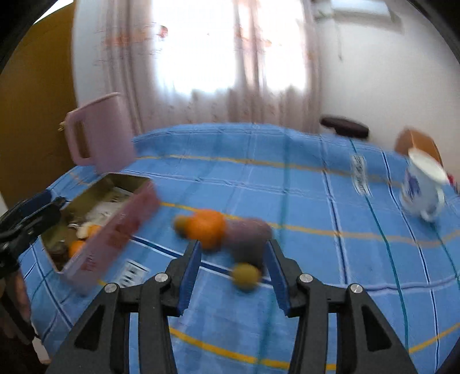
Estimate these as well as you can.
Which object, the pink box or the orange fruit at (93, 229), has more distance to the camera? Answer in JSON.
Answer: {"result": "pink box"}
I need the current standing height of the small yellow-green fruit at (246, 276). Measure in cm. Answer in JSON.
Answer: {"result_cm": 1.9}
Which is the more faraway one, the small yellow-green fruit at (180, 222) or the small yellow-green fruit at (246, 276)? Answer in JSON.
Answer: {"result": "small yellow-green fruit at (180, 222)"}
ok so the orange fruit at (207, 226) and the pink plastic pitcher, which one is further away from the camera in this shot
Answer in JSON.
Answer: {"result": "pink plastic pitcher"}
